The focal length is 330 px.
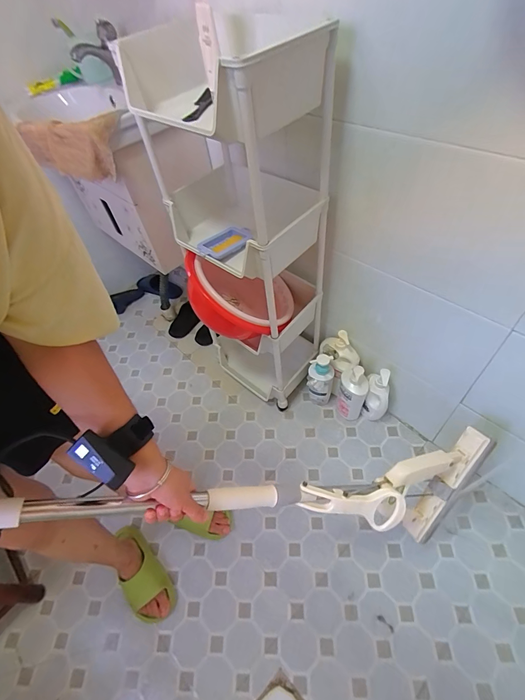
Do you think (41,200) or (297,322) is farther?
(297,322)

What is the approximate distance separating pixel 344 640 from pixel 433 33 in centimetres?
122.5

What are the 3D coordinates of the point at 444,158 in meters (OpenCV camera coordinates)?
(0.307, -0.323, 0.561)

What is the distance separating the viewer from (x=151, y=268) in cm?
174.4

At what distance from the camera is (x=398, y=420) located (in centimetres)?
113.2

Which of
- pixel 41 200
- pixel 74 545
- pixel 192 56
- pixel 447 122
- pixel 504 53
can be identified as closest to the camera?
pixel 41 200

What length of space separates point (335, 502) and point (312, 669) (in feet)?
1.810

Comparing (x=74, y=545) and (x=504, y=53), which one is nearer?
(x=504, y=53)

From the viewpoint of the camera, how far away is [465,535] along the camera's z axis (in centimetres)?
92.3

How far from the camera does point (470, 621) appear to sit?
81.7cm

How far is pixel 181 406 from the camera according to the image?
1.228 metres

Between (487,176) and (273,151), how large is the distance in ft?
1.491

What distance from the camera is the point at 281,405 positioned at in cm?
115.5

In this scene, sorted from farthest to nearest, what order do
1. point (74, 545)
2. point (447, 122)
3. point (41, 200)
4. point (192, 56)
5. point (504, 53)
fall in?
point (192, 56) > point (74, 545) > point (447, 122) > point (504, 53) > point (41, 200)

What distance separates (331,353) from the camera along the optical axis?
3.406ft

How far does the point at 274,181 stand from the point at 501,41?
45.0cm

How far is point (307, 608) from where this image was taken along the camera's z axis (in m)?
0.863

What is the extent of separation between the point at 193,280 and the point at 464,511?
39.02 inches

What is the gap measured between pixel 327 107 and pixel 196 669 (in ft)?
4.140

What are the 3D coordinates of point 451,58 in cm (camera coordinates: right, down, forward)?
(29.3, -45.0, 51.4)

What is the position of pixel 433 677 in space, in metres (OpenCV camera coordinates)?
(0.396, 0.759, 0.770)

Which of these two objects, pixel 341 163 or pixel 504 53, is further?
pixel 341 163

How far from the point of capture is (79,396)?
393 mm
